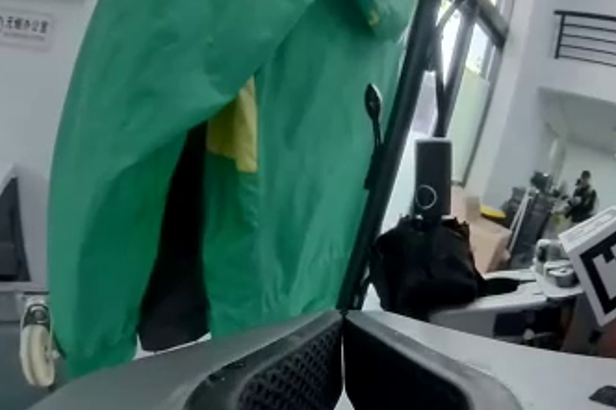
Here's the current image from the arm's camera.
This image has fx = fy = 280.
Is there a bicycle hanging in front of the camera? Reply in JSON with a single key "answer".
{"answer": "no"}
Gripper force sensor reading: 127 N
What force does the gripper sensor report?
127 N
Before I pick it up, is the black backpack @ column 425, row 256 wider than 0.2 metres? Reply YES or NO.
NO.
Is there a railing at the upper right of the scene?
Yes, there is.
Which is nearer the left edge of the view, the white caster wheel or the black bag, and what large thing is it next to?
The white caster wheel is nearer the left edge, next to the hanging green garment.
